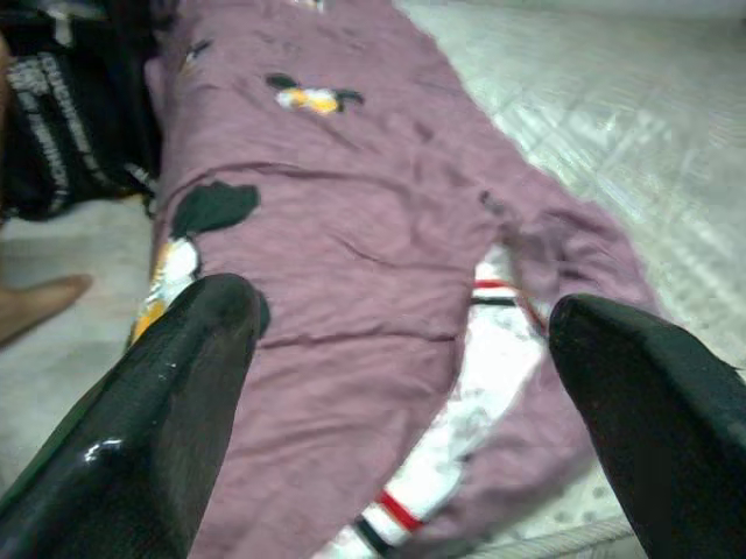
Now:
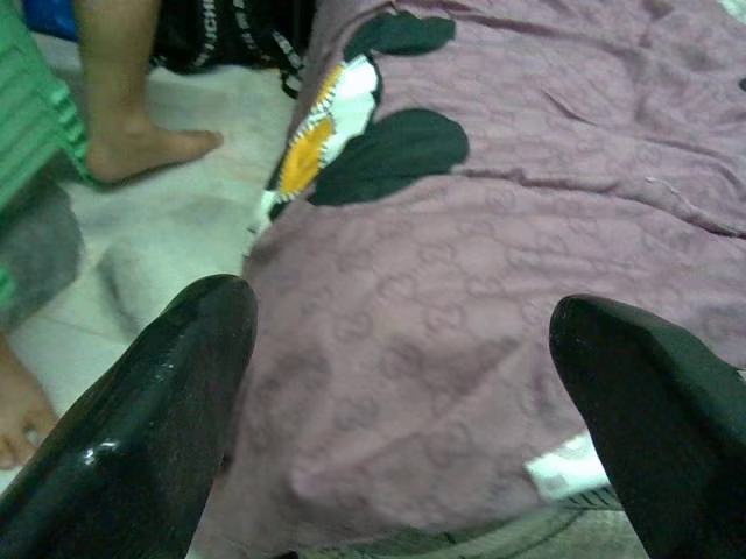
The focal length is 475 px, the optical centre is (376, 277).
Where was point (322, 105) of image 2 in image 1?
[155, 286]
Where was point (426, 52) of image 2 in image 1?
[234, 223]
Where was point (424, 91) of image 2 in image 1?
[235, 264]
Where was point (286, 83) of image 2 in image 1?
[148, 208]
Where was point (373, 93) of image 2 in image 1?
[194, 273]
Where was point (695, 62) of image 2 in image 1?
[452, 180]
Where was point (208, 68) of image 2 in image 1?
[66, 208]
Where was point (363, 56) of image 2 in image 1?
[182, 237]
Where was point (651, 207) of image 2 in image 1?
[407, 338]
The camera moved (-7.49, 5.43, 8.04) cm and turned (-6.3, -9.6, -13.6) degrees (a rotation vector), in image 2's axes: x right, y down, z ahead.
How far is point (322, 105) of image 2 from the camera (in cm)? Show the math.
Same point in image 1: (155, 286)
Lens distortion: small
Corrected for the turn = (155, 286) rotated by (6.3, 9.6, 13.6) degrees = (253, 194)
Parallax in y = 194 − 105 = 89 px
Pixels from centre = 194 − 277 = -83 px
Depth = (focal length × move down − pixels from centre × move ahead) ÷ parallax = (475 × 5.43 − (-83) × 8.04) ÷ 89 = (2579.25 − (-667.32)) ÷ 89 = 3246.57 ÷ 89 = 36.5 cm
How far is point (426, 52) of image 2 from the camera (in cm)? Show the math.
Same point in image 1: (234, 223)
Lens distortion: small
Corrected for the turn = (234, 223) rotated by (6.3, 9.6, 13.6) degrees = (337, 150)
Parallax in y = 150 − 52 = 98 px
Pixels from centre = 150 − 277 = -127 px
Depth = (focal length × move down − pixels from centre × move ahead) ÷ parallax = (475 × 5.43 − (-127) × 8.04) ÷ 98 = (2579.25 − (-1021.08)) ÷ 98 = 3600.33 ÷ 98 = 36.7 cm
